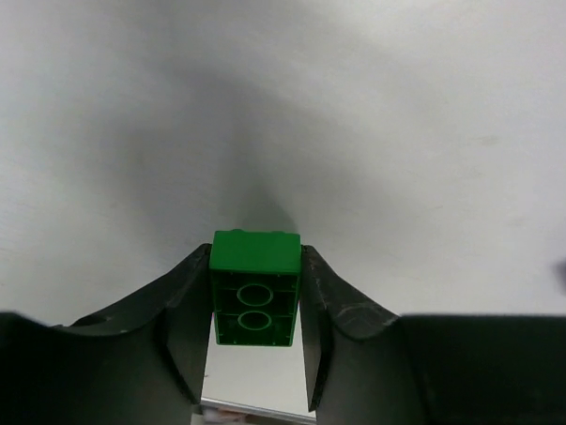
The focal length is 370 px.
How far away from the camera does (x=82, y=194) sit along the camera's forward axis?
13.8cm

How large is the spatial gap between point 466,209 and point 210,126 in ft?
0.35

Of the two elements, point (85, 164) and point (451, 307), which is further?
point (451, 307)

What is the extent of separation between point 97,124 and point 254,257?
0.07 m

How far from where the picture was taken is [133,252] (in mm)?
158

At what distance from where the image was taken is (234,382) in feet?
0.76

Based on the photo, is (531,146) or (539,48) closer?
(539,48)

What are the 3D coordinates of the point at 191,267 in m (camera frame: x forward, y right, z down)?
(0.114, -0.029, 0.017)

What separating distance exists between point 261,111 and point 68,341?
0.10m

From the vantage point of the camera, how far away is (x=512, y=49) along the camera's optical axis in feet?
0.37

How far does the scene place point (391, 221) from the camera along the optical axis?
155 millimetres

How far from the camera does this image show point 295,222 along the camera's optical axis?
15.2 centimetres

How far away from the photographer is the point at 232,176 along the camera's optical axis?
0.14 metres

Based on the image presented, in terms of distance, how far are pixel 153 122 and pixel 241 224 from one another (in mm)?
53

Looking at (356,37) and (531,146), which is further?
(531,146)

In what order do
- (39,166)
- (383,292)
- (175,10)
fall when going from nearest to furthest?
(175,10) → (39,166) → (383,292)

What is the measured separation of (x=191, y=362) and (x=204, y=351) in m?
0.02

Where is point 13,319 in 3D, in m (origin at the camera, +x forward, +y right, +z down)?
(0.037, -0.028, 0.011)

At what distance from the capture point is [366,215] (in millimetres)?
152

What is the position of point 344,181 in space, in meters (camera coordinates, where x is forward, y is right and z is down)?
(0.141, 0.023, -0.012)

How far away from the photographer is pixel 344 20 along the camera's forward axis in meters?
0.11

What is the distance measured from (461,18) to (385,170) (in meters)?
0.05

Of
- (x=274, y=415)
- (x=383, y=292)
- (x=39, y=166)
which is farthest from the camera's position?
(x=274, y=415)
